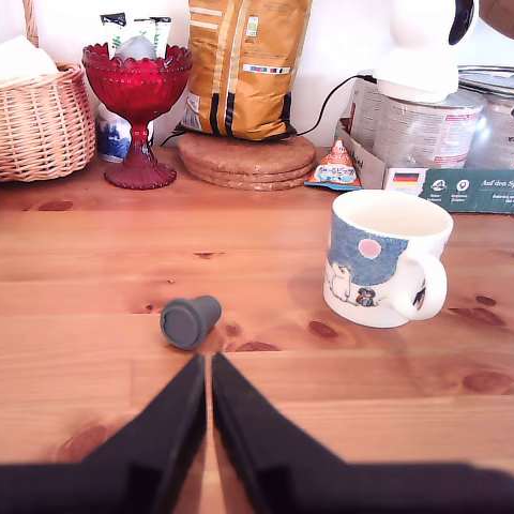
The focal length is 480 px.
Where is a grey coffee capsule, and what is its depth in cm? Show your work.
Position in the image: (192, 321)
Endpoints: (160, 323), (215, 323)
Apparent size = 215 − 160 = 55 px
Physical size ≈ 4.2 cm
Depth = focal length × physical size ÷ apparent size = 480 × 4.2 ÷ 55 = 36.7 cm
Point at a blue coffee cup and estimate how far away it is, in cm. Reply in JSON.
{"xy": [382, 257], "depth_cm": 35.0}
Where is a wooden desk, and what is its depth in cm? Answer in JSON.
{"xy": [2, 321], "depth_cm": 37.9}
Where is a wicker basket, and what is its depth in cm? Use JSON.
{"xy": [2, 124], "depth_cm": 55.4}
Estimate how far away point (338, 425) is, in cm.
29.9
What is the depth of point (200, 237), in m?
0.505
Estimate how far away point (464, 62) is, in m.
0.719
